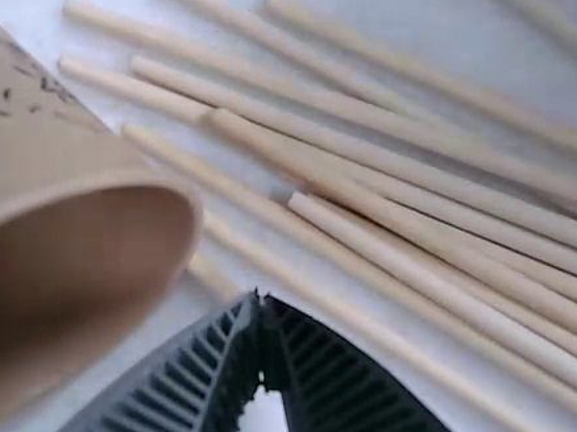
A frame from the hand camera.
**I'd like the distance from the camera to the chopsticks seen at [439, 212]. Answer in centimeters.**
14.0

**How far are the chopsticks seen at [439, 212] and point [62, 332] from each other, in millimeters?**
91

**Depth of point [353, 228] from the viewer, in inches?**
5.5

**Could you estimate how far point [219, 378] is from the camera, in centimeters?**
10.0

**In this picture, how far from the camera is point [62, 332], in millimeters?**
136

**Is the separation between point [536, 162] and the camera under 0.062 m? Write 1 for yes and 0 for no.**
0

